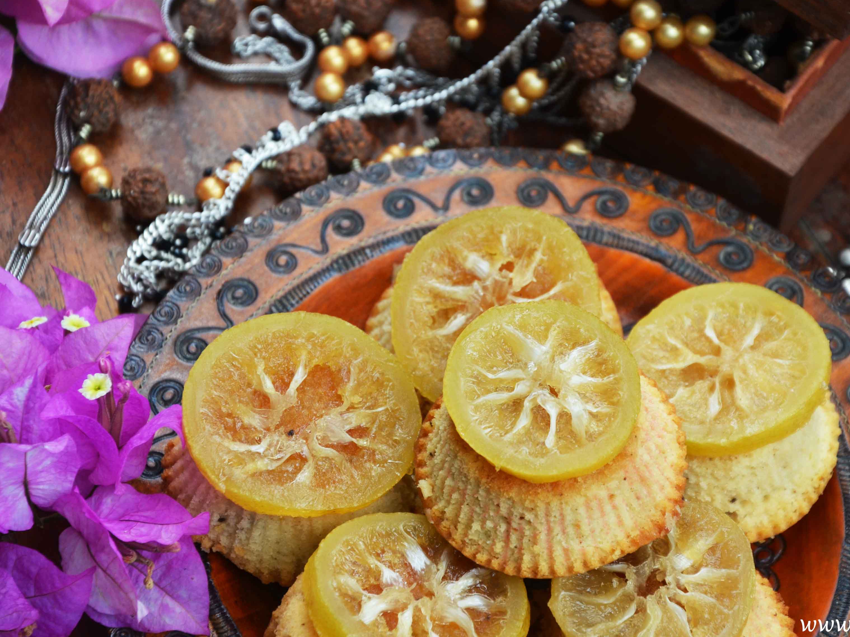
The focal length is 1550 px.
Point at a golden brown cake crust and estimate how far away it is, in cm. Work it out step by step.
Position in the image: (557, 506)
Opposite edges: (425, 510), (682, 487)
Apparent size = √((682 - 425)² + (510 - 487)²) = 258 px
True size ≈ 6.5 cm
Distance from the camera = focal length · true size / apparent size = 1550 · 6.5 / 258 = 39.1 cm
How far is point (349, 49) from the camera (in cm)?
52.8
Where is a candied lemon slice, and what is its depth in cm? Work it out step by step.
Position in the image: (299, 415)
Opposite edges: (183, 398), (417, 431)
Apparent size = √((417 - 183)² + (431 - 398)²) = 236 px
True size ≈ 6.1 cm
Distance from the camera = focal length · true size / apparent size = 1550 · 6.1 / 236 = 40.1 cm
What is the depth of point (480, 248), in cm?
43.5
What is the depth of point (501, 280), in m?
0.428
